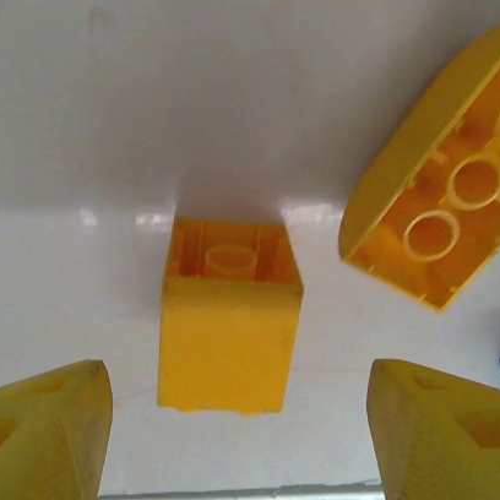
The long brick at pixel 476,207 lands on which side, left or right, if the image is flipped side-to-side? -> left
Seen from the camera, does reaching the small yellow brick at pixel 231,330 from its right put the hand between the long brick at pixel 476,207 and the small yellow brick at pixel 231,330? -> yes
